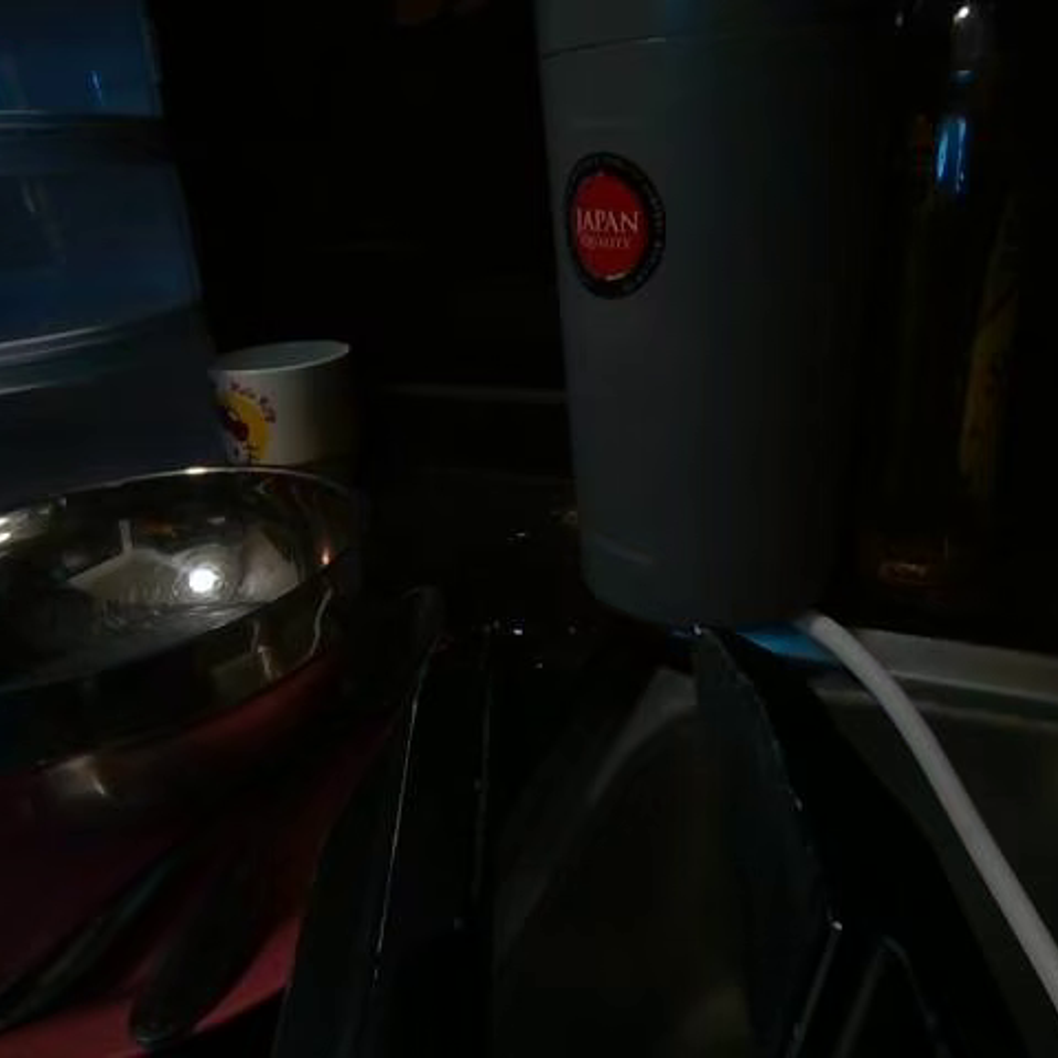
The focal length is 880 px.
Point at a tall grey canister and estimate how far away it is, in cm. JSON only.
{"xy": [717, 126], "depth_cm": 27.6}
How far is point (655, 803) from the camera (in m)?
0.328
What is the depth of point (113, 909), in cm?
22.8
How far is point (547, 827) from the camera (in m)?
0.303
